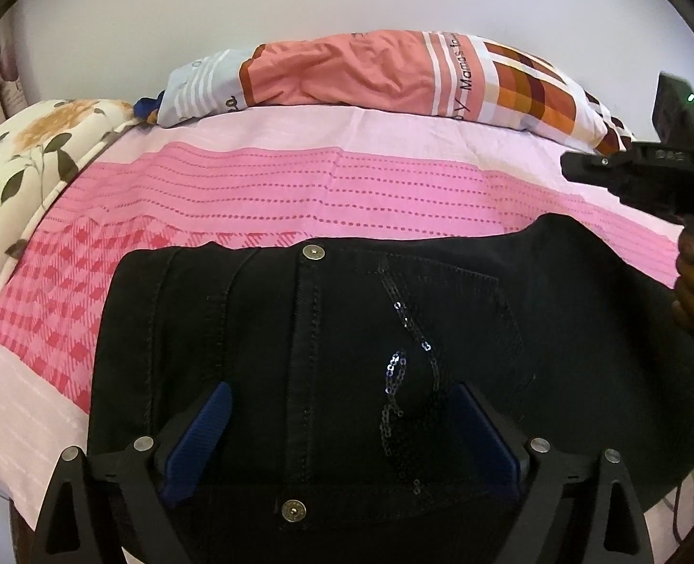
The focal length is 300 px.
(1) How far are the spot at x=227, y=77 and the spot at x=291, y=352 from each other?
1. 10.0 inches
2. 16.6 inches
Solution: 2. 16.6 inches
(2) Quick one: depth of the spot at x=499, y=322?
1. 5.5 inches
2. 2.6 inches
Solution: 1. 5.5 inches
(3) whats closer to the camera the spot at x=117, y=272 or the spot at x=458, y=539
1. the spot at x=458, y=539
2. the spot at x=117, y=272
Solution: 1. the spot at x=458, y=539
